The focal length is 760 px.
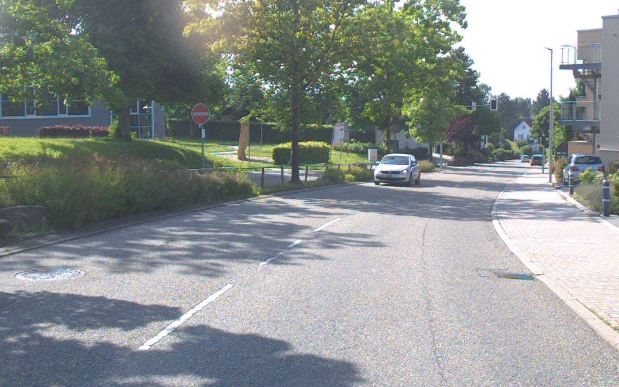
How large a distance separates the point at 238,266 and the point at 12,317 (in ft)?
12.0

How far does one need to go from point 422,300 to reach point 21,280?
15.2 ft

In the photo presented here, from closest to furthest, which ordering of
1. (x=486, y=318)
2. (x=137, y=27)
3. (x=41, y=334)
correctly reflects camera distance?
1. (x=41, y=334)
2. (x=486, y=318)
3. (x=137, y=27)

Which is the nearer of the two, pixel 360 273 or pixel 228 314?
pixel 228 314

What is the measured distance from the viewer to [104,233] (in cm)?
1367

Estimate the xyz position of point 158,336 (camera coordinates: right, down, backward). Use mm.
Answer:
(-1249, 1130, -6395)

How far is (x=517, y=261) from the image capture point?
11.4 m

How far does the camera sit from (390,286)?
8962 millimetres

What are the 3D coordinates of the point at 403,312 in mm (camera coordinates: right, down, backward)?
(926, 1116, -7518)

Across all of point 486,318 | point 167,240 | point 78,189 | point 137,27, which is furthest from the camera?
point 137,27

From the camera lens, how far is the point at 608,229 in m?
16.0

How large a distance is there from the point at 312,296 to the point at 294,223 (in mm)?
8129

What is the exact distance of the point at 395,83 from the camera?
1753 inches

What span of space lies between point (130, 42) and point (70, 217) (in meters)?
27.6

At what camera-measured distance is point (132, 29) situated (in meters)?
38.3

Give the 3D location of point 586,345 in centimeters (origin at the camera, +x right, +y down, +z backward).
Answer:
(230, 120, -628)

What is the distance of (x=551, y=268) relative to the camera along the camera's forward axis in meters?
10.5

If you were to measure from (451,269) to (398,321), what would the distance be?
3406 millimetres

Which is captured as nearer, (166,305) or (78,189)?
(166,305)

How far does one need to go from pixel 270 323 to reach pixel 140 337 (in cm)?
118

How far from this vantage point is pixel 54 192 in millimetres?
13751

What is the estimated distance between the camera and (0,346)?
612 cm

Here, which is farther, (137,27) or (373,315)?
(137,27)
